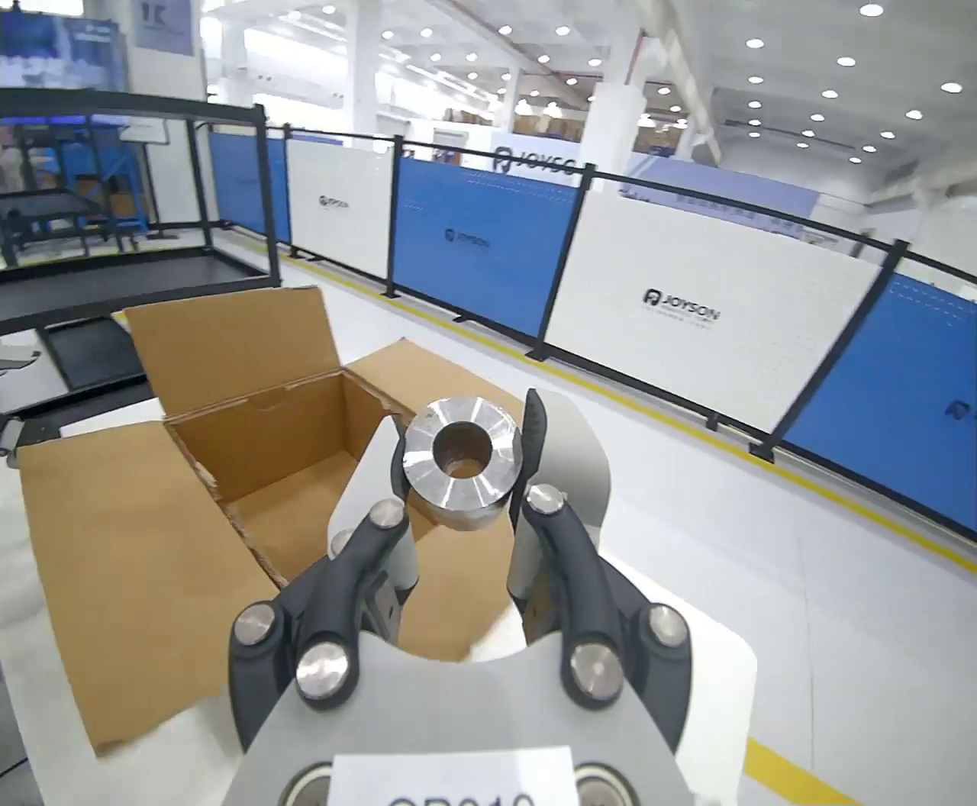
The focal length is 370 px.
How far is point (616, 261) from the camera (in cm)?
217.1
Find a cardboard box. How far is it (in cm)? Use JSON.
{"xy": [161, 527], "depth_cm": 27.5}
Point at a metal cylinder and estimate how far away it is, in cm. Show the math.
Location: (462, 446)
Endpoints: (462, 398), (462, 530)
Span in pixels = 530 - 398 = 132 px
True span ≈ 3.9 cm
Distance from the camera = focal length × true span / span in pixels = 370 × 3.9 / 132 = 10.9 cm
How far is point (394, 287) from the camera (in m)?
2.997
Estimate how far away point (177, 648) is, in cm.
21.1
